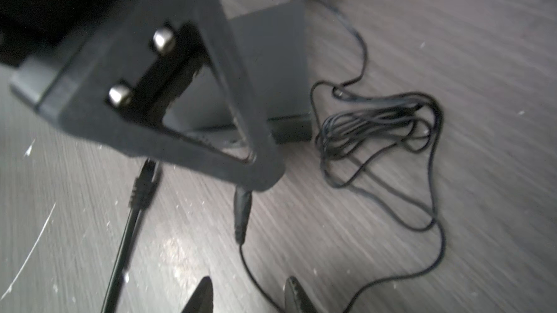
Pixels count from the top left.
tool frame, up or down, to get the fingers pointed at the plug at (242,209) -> up
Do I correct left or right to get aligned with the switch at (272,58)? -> right
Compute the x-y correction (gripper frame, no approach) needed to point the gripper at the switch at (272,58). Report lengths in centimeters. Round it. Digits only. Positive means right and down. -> (2, -8)
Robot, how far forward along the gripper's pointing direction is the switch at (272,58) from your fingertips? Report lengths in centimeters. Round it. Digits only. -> 10
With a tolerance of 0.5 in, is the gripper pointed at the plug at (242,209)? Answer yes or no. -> No
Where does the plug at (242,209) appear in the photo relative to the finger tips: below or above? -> Above
